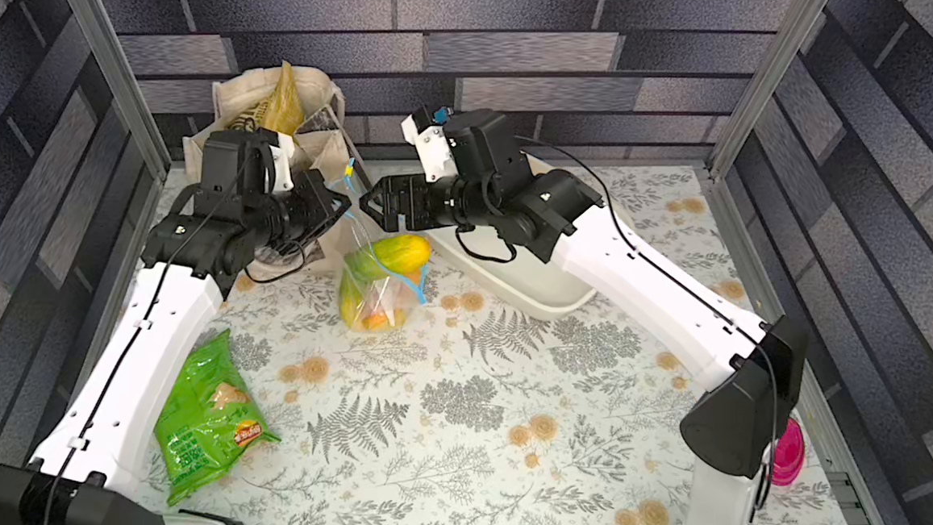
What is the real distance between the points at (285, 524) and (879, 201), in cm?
95.8
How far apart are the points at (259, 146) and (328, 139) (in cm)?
28.3
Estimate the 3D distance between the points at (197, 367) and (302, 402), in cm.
16.8
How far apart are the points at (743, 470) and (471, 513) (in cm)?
41.8
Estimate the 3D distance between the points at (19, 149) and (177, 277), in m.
0.500
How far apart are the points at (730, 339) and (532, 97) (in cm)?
75.5
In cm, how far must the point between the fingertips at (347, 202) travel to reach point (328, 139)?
14.0
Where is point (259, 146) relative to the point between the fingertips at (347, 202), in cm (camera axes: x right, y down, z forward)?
-6.8, -5.2, -18.2
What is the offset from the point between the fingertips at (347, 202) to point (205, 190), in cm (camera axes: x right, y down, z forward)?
-11.7, -0.7, -19.5
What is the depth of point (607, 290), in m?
0.544
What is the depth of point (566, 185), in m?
0.570
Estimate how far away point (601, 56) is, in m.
1.086
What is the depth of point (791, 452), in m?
0.761
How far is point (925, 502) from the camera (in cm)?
77.3
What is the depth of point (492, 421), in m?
0.891
